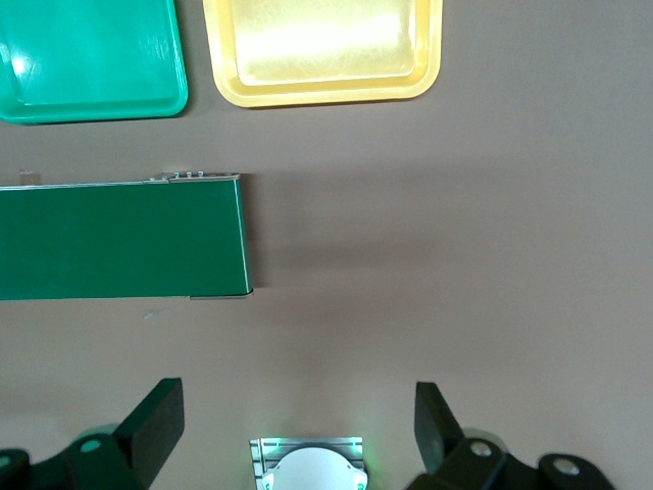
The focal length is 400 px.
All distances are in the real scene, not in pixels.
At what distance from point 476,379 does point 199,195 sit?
50.7 centimetres

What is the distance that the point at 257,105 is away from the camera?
476 mm

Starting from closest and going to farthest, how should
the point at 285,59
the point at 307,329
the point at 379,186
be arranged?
the point at 285,59 → the point at 379,186 → the point at 307,329

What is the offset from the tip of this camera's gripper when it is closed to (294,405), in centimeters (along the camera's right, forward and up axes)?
(-4.8, 50.1, -20.8)

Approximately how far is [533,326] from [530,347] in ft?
0.126

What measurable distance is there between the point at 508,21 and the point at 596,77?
13.0cm

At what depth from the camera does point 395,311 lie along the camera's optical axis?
59.6 centimetres

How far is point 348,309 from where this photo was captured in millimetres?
597

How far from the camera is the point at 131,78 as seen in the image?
49.1 centimetres

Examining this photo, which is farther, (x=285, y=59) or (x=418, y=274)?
(x=418, y=274)

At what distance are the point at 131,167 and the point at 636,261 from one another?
717 millimetres

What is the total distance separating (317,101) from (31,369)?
0.641 meters

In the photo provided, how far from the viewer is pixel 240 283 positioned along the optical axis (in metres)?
0.513

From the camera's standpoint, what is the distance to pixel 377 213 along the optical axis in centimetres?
54.4

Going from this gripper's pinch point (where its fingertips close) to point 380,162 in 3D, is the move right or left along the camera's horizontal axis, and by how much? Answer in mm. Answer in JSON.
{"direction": "right", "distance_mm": 78}

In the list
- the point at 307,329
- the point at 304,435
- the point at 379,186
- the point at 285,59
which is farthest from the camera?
the point at 304,435

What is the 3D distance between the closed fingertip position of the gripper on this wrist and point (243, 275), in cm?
36.1

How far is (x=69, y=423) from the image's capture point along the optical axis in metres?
0.694

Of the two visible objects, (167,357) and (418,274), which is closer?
(418,274)

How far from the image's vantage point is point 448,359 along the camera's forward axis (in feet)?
2.044

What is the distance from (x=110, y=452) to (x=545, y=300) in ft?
2.005

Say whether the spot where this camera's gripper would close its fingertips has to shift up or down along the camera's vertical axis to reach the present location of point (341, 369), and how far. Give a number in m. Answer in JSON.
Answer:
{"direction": "down", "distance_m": 0.137}

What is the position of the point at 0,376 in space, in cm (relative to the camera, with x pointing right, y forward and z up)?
(-55.4, 66.0, -21.8)

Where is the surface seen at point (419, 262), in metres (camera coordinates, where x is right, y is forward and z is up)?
(0.130, 0.567, -0.023)

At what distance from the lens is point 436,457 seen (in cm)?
11.9

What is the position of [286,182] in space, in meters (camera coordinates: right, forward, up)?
(-0.058, 0.532, 0.087)

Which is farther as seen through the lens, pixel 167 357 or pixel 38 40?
pixel 167 357
